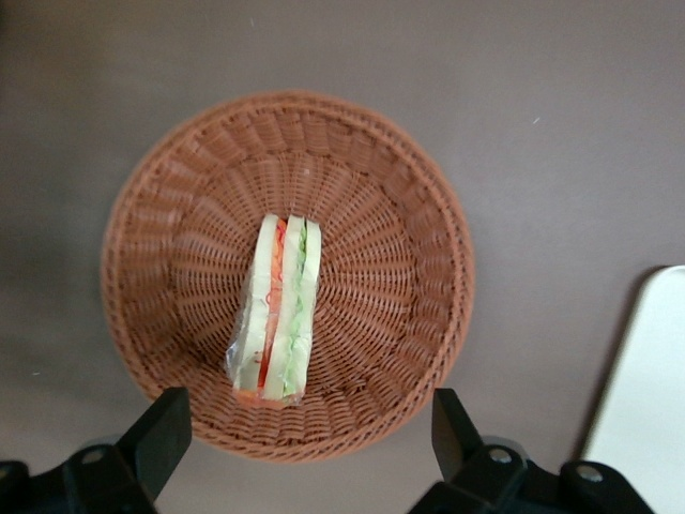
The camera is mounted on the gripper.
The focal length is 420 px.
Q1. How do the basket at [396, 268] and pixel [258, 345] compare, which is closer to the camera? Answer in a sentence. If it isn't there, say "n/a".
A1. Pixel [258, 345] is the nearer one.

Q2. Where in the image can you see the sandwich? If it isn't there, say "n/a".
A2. [280, 311]

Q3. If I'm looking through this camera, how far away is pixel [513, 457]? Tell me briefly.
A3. 10.2 centimeters.

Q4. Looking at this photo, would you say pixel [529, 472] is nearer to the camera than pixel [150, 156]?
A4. yes

